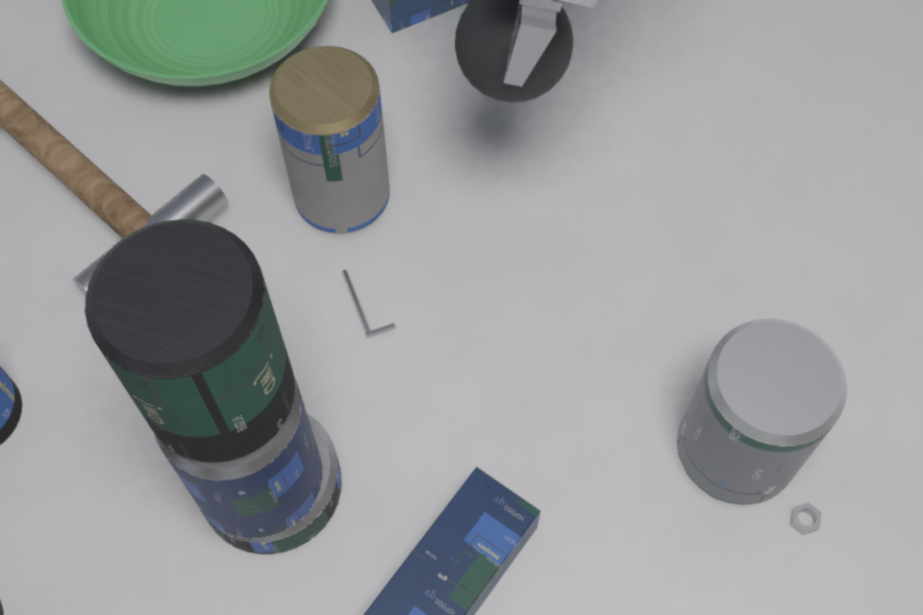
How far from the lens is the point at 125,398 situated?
0.73 metres

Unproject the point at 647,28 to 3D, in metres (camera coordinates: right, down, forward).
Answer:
(0.139, -0.209, 0.871)

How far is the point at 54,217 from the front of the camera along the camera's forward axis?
31.30 inches

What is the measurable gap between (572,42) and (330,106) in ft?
0.48

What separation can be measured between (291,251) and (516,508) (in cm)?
24.2

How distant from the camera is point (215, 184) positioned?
0.78 meters

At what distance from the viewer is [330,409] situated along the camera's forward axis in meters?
0.73

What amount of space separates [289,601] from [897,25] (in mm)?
604

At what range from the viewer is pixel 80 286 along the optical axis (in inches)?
29.53

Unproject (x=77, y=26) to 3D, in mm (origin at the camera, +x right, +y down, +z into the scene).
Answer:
(-266, -195, 808)

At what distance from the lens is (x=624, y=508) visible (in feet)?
2.30

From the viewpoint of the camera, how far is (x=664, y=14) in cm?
87.6

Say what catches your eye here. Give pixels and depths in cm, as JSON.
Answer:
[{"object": "hex key", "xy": [361, 310], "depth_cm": 75.8}, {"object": "can", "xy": [760, 410], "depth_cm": 61.2}]

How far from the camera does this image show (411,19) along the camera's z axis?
0.86 m

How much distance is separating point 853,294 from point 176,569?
46.3 centimetres

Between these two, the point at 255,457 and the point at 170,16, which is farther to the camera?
the point at 170,16

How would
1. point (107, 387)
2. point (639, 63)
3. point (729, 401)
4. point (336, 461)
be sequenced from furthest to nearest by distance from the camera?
1. point (639, 63)
2. point (107, 387)
3. point (336, 461)
4. point (729, 401)

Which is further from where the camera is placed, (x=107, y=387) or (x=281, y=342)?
(x=107, y=387)
